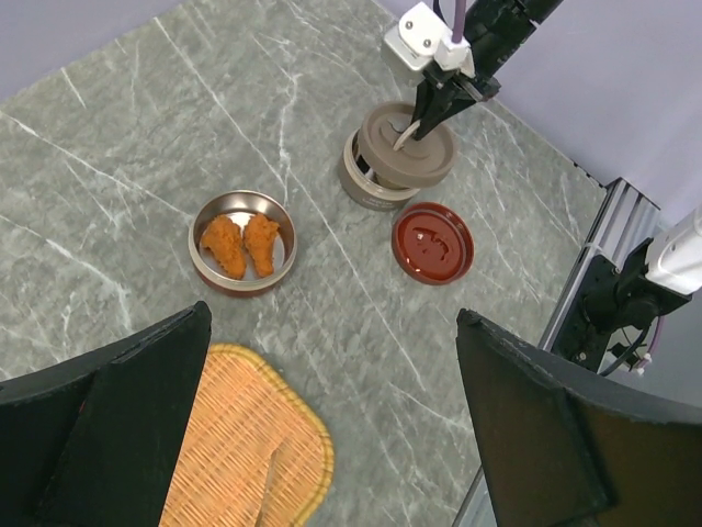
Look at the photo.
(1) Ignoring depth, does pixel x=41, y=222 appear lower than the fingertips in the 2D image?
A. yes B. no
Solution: B. no
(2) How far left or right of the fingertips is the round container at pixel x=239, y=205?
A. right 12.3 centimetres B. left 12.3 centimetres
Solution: B. left 12.3 centimetres
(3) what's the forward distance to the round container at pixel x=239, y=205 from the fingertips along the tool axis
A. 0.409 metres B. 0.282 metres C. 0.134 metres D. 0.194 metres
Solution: B. 0.282 metres
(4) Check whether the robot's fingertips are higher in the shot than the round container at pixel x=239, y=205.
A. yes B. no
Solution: B. no
